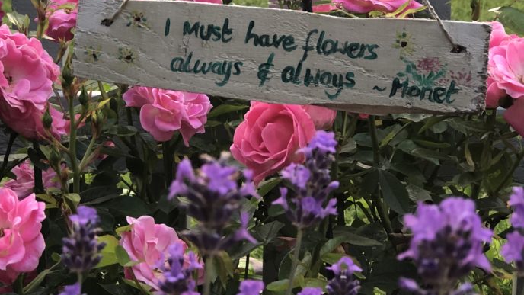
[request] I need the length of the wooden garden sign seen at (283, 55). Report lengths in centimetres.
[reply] 29.7 centimeters
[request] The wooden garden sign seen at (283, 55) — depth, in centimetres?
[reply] 105.7 centimeters
